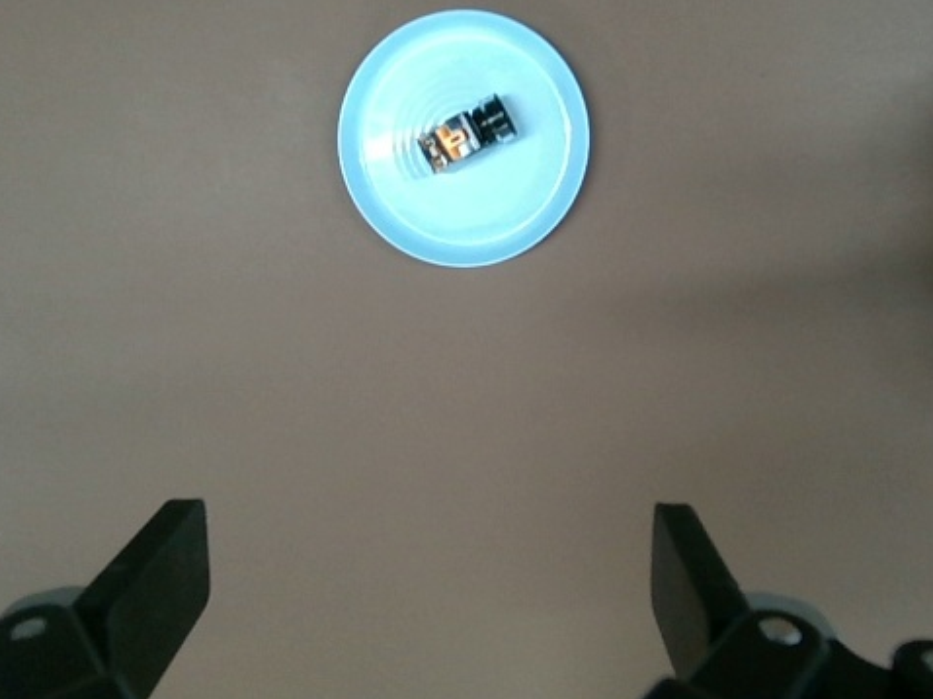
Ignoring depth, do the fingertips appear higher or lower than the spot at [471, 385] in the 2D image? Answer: lower
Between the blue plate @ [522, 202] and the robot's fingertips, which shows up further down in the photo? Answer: the robot's fingertips
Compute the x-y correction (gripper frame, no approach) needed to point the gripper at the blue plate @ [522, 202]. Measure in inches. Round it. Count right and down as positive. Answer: [2, -3]
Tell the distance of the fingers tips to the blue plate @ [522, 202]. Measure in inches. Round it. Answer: 16
